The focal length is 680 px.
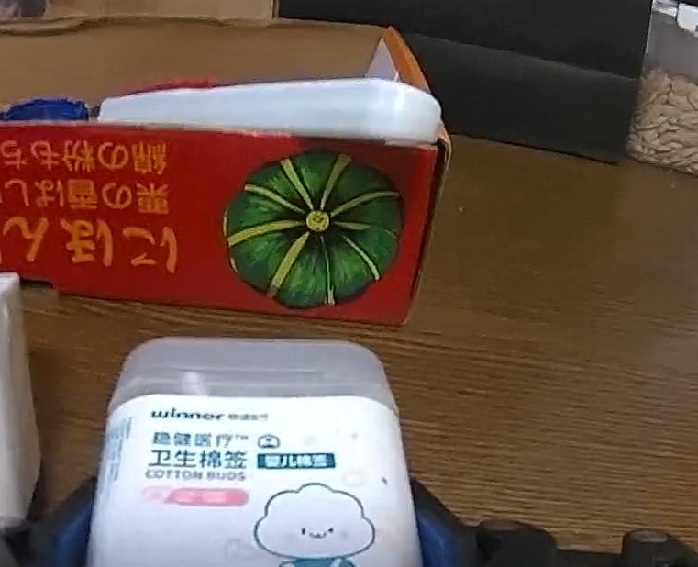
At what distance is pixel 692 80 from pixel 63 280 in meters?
0.441

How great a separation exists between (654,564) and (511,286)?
216 millimetres

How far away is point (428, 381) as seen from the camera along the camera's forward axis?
0.229m

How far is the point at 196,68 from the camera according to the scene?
416 mm

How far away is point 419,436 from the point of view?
20.4 centimetres

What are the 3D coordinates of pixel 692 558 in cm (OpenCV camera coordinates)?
(4.9, 3.7, 8.1)

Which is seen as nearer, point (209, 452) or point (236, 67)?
point (209, 452)

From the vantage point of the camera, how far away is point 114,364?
211 millimetres

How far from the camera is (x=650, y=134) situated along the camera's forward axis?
18.40 inches

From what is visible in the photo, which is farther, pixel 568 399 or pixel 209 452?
pixel 568 399

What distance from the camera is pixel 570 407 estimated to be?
0.741ft

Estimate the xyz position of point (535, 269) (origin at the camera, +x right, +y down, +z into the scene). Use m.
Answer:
(0.086, -0.007, 0.308)

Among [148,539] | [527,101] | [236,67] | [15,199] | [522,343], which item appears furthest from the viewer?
[527,101]

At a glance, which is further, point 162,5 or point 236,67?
point 162,5

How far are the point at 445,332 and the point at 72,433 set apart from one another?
139 millimetres

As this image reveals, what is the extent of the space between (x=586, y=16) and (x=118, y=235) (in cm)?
35.1

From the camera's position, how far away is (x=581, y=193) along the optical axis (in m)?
0.404

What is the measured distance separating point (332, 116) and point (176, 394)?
9.8cm

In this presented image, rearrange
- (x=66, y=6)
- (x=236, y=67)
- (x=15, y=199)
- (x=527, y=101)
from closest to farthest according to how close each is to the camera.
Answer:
1. (x=15, y=199)
2. (x=236, y=67)
3. (x=527, y=101)
4. (x=66, y=6)

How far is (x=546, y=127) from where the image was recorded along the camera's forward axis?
1.501 feet

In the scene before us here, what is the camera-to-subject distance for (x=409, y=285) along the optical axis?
24.0 centimetres

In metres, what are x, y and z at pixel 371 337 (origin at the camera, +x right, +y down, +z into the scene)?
(0.008, 0.019, 0.244)
